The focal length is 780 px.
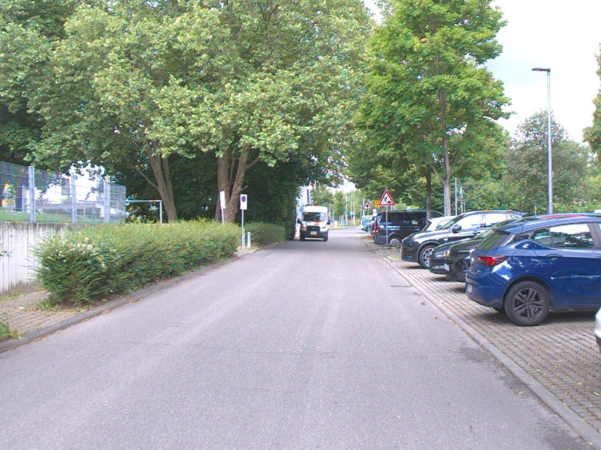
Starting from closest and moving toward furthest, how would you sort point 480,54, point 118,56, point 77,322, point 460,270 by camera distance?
1. point 77,322
2. point 460,270
3. point 480,54
4. point 118,56

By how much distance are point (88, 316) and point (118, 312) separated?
1072 millimetres

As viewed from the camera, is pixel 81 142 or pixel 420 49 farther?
pixel 81 142

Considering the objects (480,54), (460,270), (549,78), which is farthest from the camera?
(480,54)

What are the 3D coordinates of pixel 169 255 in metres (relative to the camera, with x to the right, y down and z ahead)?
(-2.89, 0.64, 17.62)

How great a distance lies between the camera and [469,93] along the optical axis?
26.7 metres

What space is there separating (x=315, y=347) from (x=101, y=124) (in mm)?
33376

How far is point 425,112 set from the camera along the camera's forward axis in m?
33.8

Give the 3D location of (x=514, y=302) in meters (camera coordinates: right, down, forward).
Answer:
(3.05, 1.06, 10.92)

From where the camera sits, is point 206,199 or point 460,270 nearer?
point 460,270

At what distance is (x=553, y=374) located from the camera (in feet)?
25.2

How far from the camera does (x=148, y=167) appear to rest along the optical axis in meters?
52.8

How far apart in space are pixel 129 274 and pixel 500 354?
313 inches

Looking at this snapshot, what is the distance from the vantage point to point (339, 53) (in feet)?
123

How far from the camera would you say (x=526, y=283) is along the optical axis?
35.7ft

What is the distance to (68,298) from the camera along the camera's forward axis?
1271cm

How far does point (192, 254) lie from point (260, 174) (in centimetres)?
2786

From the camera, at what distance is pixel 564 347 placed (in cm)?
900

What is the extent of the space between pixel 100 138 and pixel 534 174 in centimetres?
2685

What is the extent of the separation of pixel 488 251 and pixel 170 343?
4745 millimetres

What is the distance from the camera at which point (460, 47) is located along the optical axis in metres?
27.7

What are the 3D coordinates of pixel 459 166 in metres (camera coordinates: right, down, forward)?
(6.97, -2.43, 33.81)
